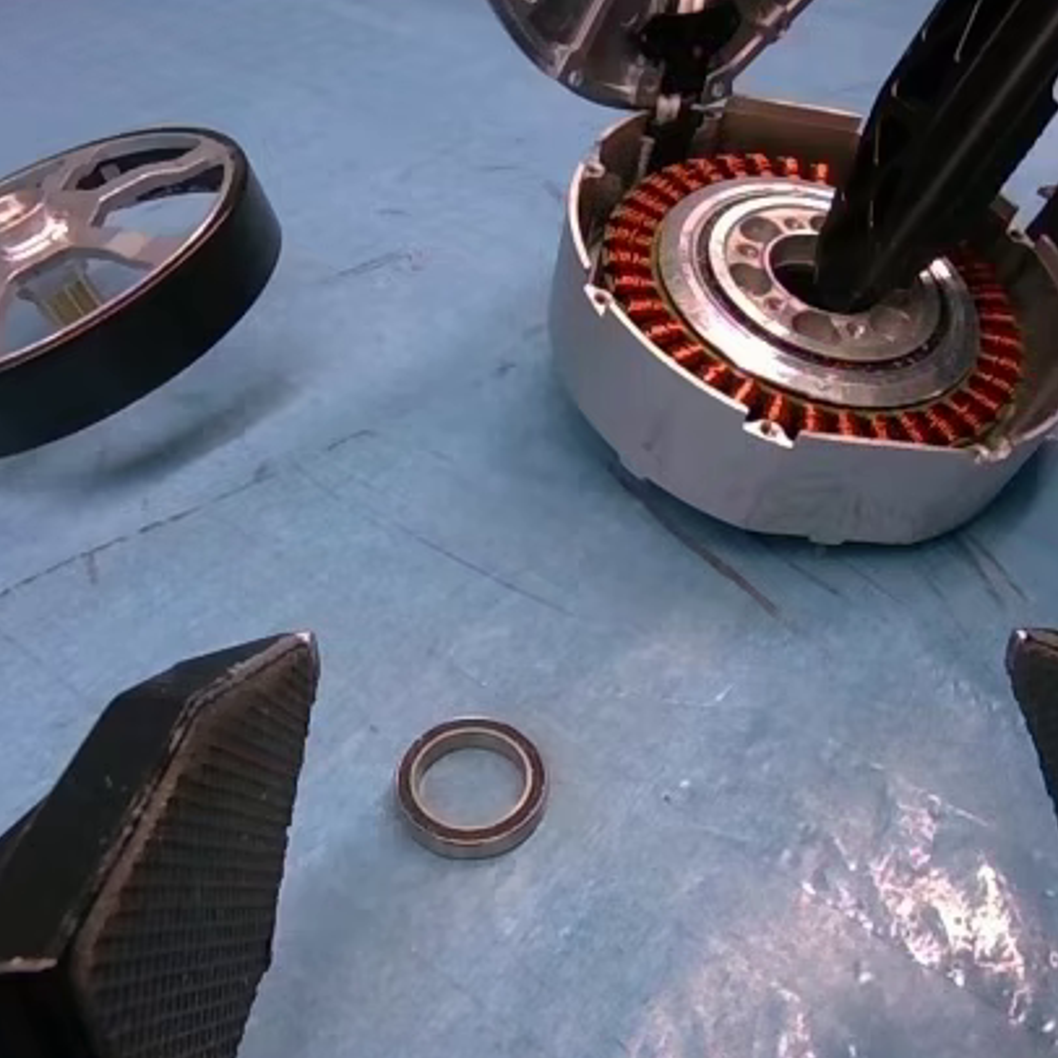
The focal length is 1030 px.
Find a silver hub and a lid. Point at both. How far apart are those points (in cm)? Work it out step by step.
Silver hub: pixel (738, 243), depth ≈ 17.5 cm
Lid: pixel (569, 9), depth ≈ 16.6 cm
Offset in the image plane ≈ 4.6 cm
Depth offset = 17.5 - 16.6 = 0.9 cm
Straight-line distance = √(offset in the image plane² + depth offset²) = √(4.6² + 0.9²) = 4.7 cm
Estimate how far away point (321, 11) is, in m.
0.374
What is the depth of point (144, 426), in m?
0.192
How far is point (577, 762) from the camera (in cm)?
14.3
